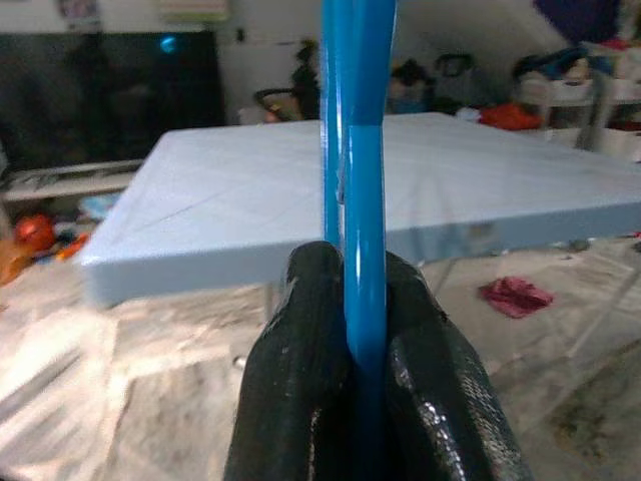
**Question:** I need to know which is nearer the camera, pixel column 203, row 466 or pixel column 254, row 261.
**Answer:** pixel column 254, row 261

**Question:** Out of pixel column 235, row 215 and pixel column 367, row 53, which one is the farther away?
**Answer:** pixel column 235, row 215

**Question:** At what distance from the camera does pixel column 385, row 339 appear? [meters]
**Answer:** 0.064

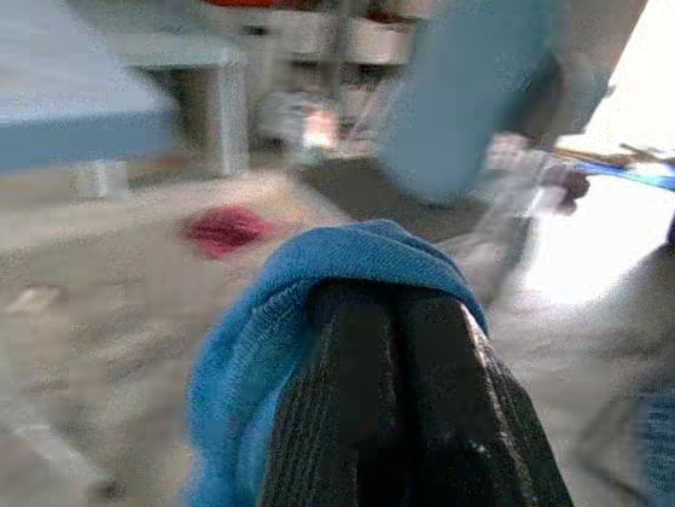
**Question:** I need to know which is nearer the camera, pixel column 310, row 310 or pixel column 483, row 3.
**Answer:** pixel column 310, row 310

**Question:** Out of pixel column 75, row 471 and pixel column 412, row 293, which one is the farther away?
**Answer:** pixel column 75, row 471

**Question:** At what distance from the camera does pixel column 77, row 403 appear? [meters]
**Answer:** 0.948

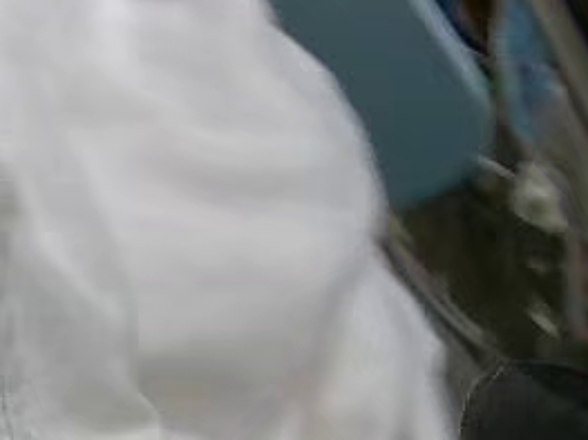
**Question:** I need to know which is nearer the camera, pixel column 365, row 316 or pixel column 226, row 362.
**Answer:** pixel column 226, row 362

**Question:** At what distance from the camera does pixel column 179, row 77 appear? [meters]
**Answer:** 0.180

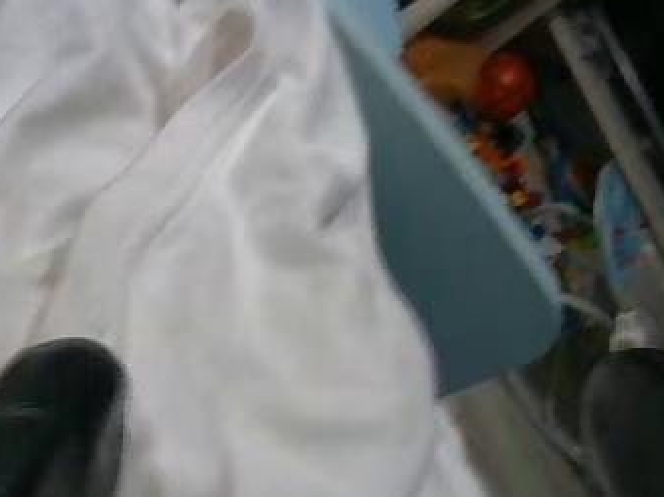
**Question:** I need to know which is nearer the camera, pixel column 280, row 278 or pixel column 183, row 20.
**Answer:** pixel column 280, row 278

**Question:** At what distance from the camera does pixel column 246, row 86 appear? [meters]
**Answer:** 0.304

